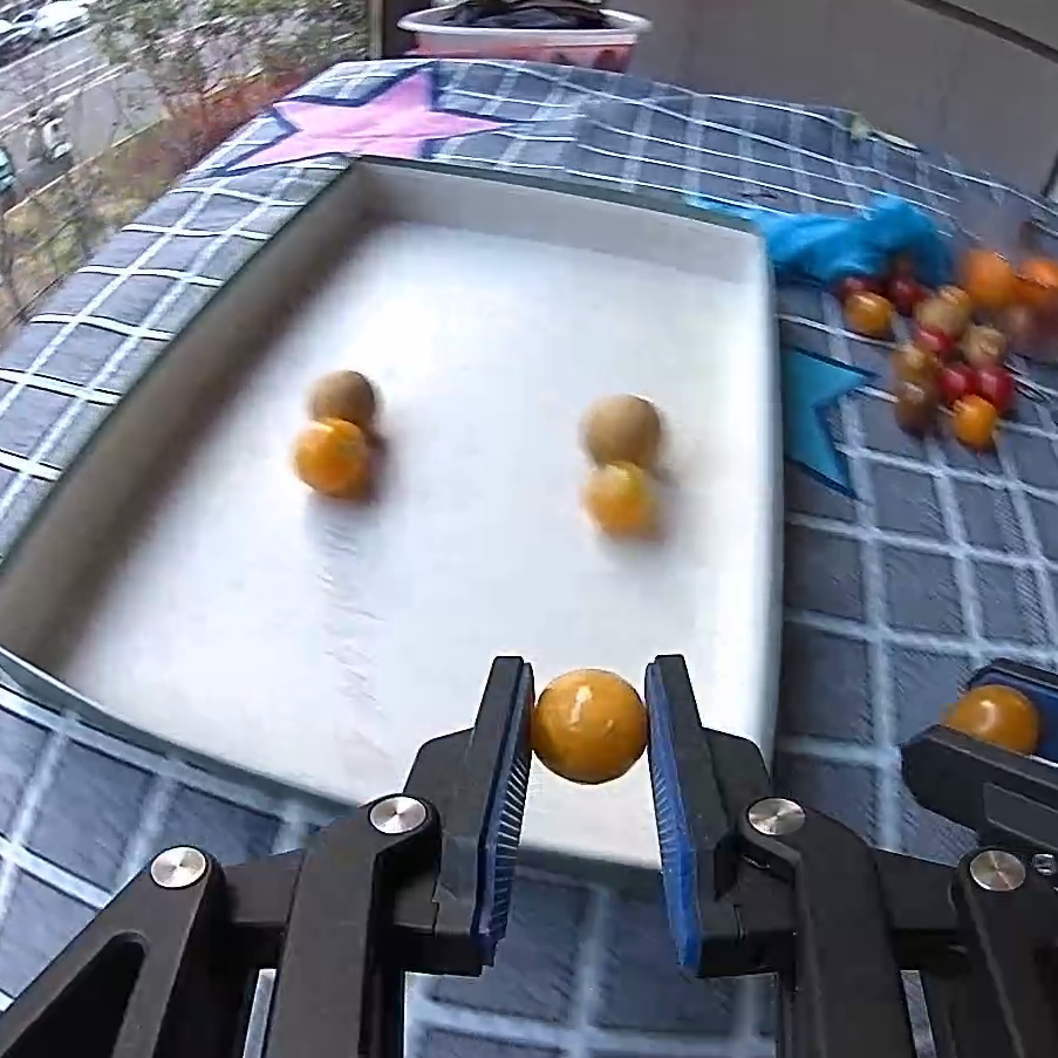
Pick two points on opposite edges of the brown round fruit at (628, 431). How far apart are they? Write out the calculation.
Physical span ≈ 2.6 cm
Opposite edges: (581, 431), (661, 431)
Span in the image = 661 - 581 = 80 px
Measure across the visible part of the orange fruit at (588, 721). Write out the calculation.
Physical span ≈ 1.8 cm
Opposite edges: (588, 669), (588, 783)
Span in the image = 783 - 669 = 114 px
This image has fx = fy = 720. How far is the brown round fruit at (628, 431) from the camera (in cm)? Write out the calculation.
Distance from the camera = focal length × physical span / span in the image = 720 × 2.6 / 80 = 23.4 cm
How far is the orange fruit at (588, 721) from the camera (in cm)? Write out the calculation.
Distance from the camera = focal length × physical span / span in the image = 720 × 1.8 / 114 = 11.4 cm
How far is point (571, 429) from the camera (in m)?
0.254
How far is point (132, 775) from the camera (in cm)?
15.3
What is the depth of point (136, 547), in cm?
19.7
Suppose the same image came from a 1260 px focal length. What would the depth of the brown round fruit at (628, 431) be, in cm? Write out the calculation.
Distance from the camera = focal length × physical span / span in the image = 1260 × 2.6 / 80 = 41.0 cm
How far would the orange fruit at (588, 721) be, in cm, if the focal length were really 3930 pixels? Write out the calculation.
Distance from the camera = focal length × physical span / span in the image = 3930 × 1.8 / 114 = 62.1 cm
